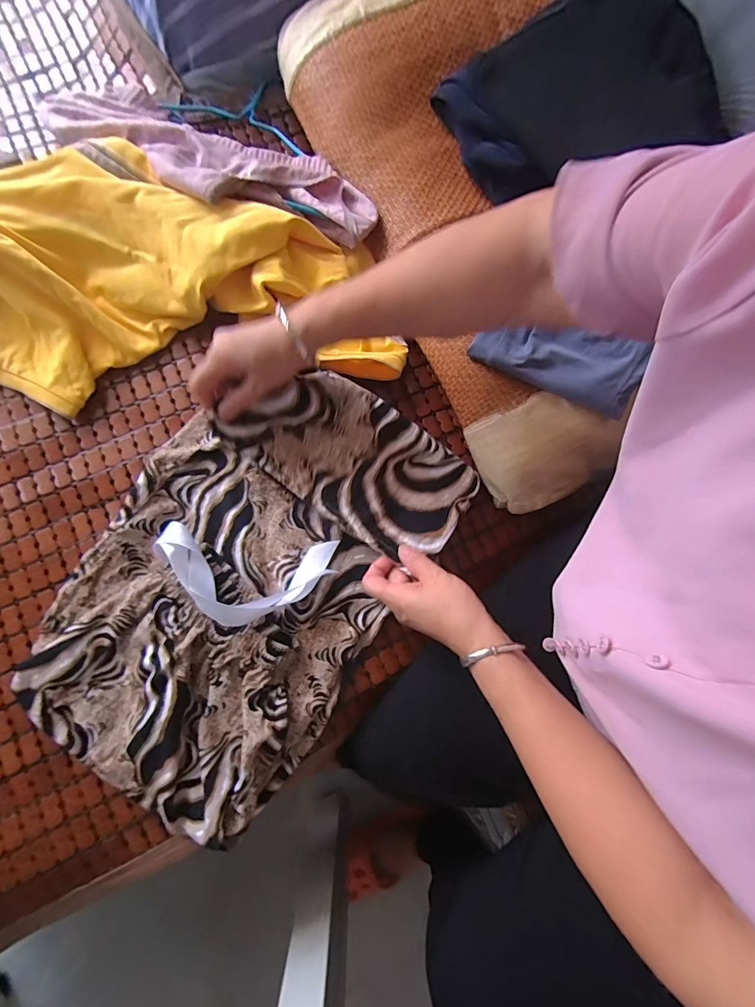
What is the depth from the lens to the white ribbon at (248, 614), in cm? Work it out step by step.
Edge pixels: (155, 549), (331, 572)
Actual span across the line of sight ≈ 17.3 cm
Span in pixels = sqrt((331 - 155)^2 + (572 - 549)^2) = 177 px
Focal length ≈ 410 px
Depth = focal length * actual span / span in pixels = 410 * 17.3 / 177 = 40.1 cm
